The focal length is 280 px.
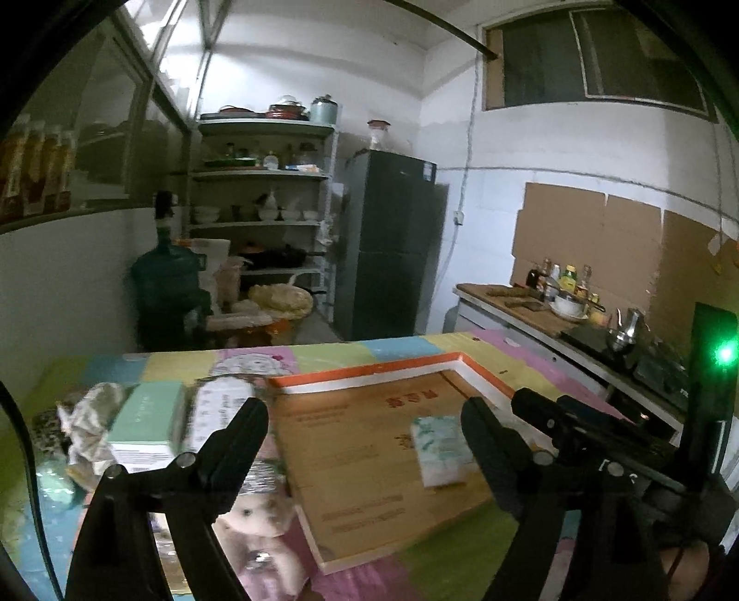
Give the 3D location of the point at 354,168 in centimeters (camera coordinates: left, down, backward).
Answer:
(8.8, -113.8, -187.4)

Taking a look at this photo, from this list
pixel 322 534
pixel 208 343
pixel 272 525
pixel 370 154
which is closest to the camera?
pixel 272 525

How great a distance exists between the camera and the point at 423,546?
0.172 meters

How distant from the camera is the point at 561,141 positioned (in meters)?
1.079

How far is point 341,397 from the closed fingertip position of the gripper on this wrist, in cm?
22.9

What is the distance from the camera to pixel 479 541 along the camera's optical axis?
0.173 m

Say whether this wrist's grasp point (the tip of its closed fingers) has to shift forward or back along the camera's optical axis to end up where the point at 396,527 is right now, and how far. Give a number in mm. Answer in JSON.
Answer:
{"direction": "forward", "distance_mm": 59}

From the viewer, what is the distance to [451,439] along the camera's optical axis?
0.251m

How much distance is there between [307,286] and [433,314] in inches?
42.99

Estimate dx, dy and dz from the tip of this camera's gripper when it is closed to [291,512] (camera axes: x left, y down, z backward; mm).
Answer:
(54, 100, -33)

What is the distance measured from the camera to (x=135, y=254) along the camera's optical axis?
74.4cm

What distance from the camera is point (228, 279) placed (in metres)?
1.291

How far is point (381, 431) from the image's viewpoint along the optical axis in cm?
30.0

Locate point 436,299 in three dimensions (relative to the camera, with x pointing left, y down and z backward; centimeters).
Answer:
(-59.2, -19.0, -234.8)

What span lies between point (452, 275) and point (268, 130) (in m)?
1.814

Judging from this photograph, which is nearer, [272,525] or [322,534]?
[272,525]

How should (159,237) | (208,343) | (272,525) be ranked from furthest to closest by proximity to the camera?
(208,343), (159,237), (272,525)

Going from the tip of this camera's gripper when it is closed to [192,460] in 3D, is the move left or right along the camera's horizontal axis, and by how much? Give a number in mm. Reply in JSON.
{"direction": "left", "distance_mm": 53}

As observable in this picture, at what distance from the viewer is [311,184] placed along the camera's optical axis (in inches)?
78.95

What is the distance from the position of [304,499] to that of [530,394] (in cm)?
19.9

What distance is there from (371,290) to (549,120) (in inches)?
68.75

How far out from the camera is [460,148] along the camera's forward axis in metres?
1.827

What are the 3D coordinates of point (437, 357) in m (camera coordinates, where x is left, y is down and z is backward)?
(-0.107, 0.054, -0.420)

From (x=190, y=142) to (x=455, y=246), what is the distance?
7.109ft

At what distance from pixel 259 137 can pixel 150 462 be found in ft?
7.533

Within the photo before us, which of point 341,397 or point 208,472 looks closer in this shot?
point 208,472

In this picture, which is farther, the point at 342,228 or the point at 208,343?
the point at 342,228
